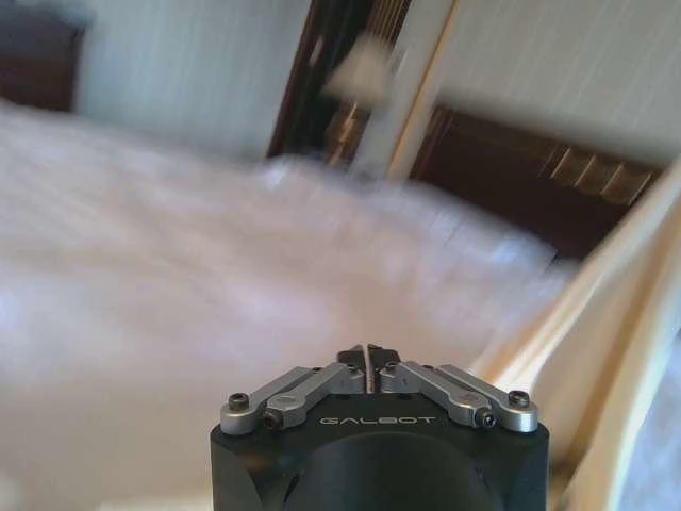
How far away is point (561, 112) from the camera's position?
187.6 centimetres

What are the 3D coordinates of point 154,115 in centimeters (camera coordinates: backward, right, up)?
(-317.0, -142.4, 111.1)

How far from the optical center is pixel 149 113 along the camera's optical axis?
313.8 centimetres

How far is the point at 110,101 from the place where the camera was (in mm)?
2961

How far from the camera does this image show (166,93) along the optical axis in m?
3.142

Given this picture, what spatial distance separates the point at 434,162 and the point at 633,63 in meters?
0.948

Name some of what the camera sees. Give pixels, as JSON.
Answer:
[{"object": "cream cloth", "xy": [628, 320]}]

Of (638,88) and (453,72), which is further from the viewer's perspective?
(453,72)

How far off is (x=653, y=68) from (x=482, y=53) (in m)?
0.817

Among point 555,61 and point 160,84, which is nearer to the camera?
point 555,61

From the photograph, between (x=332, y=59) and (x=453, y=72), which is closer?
(x=453, y=72)

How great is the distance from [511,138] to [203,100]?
2431 millimetres

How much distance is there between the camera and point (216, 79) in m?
3.305

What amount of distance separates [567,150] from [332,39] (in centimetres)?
241.5

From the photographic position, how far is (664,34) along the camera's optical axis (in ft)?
5.327

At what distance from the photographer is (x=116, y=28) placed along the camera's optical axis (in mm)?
2789

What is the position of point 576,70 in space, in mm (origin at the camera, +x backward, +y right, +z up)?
(-1844, 1040, 847)

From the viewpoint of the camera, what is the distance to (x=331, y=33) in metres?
3.464
